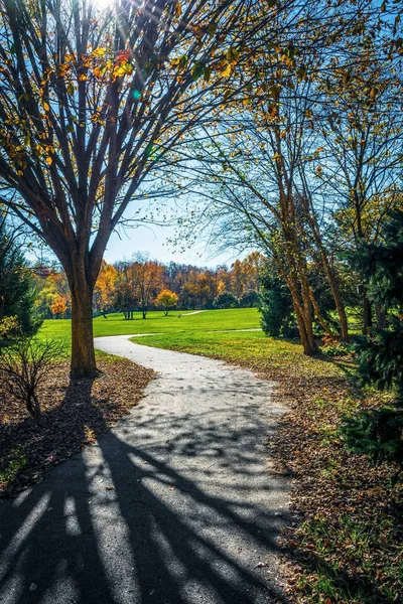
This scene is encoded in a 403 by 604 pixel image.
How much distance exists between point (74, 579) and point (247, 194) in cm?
1121

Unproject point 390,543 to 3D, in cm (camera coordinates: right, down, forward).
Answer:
(139, 177, 257)

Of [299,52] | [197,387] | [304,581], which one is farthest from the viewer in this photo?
[197,387]

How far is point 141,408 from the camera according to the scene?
662 cm

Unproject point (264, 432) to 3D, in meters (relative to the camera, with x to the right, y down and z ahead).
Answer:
(0.92, 1.91, 5.14)

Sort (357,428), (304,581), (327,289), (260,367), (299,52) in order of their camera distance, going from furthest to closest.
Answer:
(327,289) → (260,367) → (299,52) → (357,428) → (304,581)

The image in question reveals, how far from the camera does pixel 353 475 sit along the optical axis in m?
3.56

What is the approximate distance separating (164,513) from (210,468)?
0.98m

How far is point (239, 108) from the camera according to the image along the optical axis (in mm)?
8289

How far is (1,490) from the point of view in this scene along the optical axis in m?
3.68

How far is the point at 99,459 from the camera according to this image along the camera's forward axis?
14.4 feet

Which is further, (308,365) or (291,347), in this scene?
(291,347)

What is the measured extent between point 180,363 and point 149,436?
22.7ft

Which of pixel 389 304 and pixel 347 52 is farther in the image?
pixel 347 52

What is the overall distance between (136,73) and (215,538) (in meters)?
6.73

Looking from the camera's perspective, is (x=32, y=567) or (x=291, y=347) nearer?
(x=32, y=567)

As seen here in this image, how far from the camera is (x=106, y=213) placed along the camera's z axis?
26.7 feet

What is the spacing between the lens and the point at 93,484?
3730mm

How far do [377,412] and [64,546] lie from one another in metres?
2.72

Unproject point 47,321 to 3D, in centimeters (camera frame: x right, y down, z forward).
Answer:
(-2609, 334, 5956)

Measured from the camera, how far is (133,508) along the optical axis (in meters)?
3.25

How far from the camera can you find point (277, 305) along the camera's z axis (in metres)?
20.6

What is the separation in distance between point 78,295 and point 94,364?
188 cm
